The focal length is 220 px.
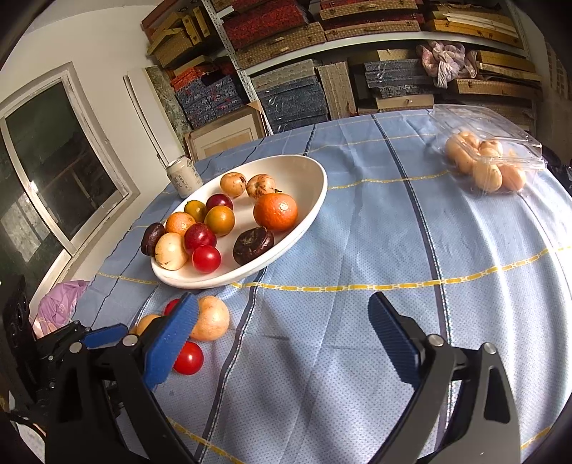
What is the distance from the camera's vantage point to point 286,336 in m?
0.16

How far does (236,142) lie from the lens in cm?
131.2

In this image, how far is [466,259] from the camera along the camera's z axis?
139 mm

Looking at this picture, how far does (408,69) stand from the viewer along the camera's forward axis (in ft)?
2.55

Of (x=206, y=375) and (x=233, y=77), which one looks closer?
(x=206, y=375)

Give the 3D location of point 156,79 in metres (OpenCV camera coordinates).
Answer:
(-0.952, -1.170, 1.127)

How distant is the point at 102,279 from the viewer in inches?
14.22

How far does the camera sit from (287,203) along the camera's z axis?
0.709 ft

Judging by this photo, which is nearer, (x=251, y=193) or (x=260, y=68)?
(x=251, y=193)

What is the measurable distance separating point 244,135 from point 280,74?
1.485ft

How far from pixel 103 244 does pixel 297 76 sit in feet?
4.80

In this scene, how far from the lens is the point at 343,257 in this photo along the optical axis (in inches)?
7.70

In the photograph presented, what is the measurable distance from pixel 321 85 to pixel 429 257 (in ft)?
4.11

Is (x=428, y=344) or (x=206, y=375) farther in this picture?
(x=206, y=375)

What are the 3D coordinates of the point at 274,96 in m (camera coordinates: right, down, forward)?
(-0.054, -0.844, 1.154)

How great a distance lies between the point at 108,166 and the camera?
1042 millimetres

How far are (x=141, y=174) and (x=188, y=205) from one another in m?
1.25
